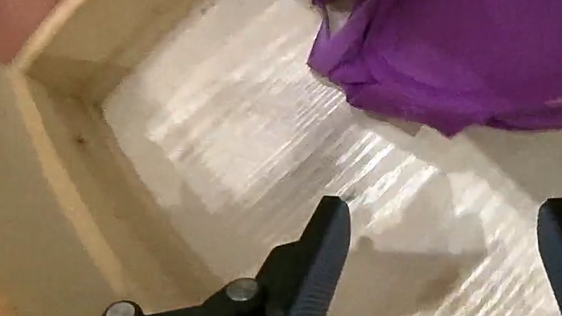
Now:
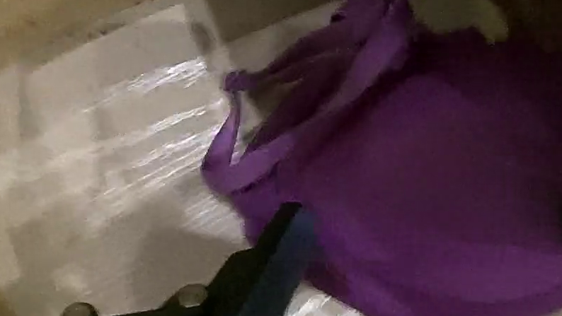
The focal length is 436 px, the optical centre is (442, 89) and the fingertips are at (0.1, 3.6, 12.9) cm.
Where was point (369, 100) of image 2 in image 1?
out of view
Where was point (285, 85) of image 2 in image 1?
out of view
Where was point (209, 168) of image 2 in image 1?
[313, 60]
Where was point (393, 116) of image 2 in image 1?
out of view
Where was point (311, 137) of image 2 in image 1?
[377, 12]
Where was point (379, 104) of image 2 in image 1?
out of view
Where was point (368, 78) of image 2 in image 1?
out of view
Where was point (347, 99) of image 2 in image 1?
out of view
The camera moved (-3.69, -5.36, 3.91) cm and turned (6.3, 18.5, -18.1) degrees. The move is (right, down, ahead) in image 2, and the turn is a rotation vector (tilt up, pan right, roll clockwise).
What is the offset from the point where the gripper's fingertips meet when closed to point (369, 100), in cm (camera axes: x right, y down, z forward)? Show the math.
In image 1: out of view, so can't triangulate
Depth by eye ~ 14.3 cm
Right of the camera = (x - centre x) * depth / focal length = (369 - 442) * 14.3 / 436 = -2.4 cm
Down from the camera = (y - centre y) * depth / focal length = (100 - 89) * 14.3 / 436 = 0.4 cm
Offset = (right, down, depth) - fingertips = (-2.4, 0.4, 14.3) - (0.1, 3.6, 12.9) = (-2.5, -3.2, 1.4) cm
Would the fingertips close on that exact spot? no
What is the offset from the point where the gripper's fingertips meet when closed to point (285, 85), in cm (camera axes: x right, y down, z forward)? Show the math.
In image 1: out of view, so can't triangulate
Depth by eye ~ 17.2 cm
Right of the camera ~ -6.5 cm
Down from the camera ~ -0.2 cm
Offset = (right, down, depth) - fingertips = (-6.5, -0.2, 17.2) - (0.1, 3.6, 12.9) = (-6.6, -3.8, 4.3) cm
Would the fingertips close on that exact spot? no
